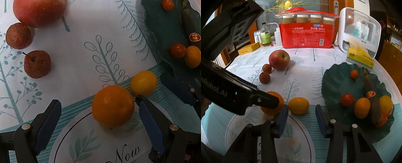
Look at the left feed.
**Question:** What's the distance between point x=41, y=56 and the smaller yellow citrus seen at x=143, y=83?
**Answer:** ~115 millimetres

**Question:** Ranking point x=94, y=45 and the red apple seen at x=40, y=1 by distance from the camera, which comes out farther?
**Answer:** point x=94, y=45

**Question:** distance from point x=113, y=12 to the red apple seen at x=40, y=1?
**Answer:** ~118 millimetres

